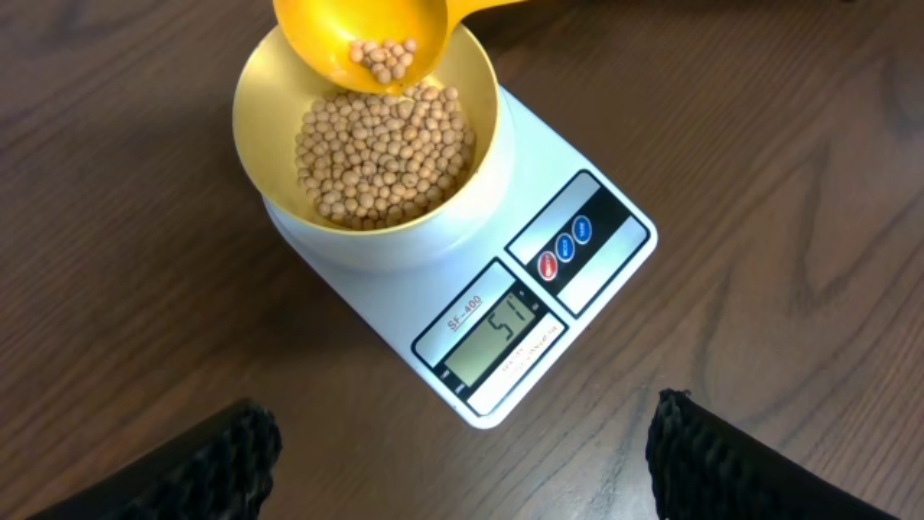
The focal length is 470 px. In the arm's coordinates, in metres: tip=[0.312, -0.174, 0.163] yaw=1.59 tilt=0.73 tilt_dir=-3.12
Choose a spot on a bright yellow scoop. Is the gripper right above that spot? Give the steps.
Bright yellow scoop: at (361, 29)
Where the gripper would land: (462, 405)
Offset right in the picture ≈ -0.053 m
Offset up in the picture ≈ 0.178 m
Picture right, in the arm's axes = (cos(yaw), sin(yaw)) = (cos(1.59), sin(1.59)) = (-0.019, 1.000)
Picture up, in the arm's axes = (-sin(yaw), cos(yaw)) = (-1.000, -0.019)
Move = offset right · picture right + offset up · picture up = -0.053 · (-0.019, 1.000) + 0.178 · (-1.000, -0.019) = (-0.177, -0.056) m
New position = tip + move = (0.312, -0.174) + (-0.177, -0.056) = (0.135, -0.230) m
Distance to move = √((-0.177)² + (-0.056)²) = 0.186 m
Lined up (within 0.02 m)? 0.186 ≥ 0.02, so no
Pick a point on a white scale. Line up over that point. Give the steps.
White scale: at (579, 188)
Where the gripper would land: (462, 405)
Offset right in the picture ≈ 0.065 m
Offset up in the picture ≈ 0.120 m
Picture right, in the arm's axes = (cos(yaw), sin(yaw)) = (cos(1.59), sin(1.59)) = (-0.019, 1.000)
Picture up, in the arm's axes = (-sin(yaw), cos(yaw)) = (-1.000, -0.019)
Move = offset right · picture right + offset up · picture up = 0.065 · (-0.019, 1.000) + 0.120 · (-1.000, -0.019) = (-0.121, 0.063) m
New position = tip + move = (0.312, -0.174) + (-0.121, 0.063) = (0.191, -0.111) m
Distance to move = √((-0.121)² + 0.063²) = 0.136 m
Lined up to begin with (within 0.02 m)? 0.136 ≥ 0.02, so no
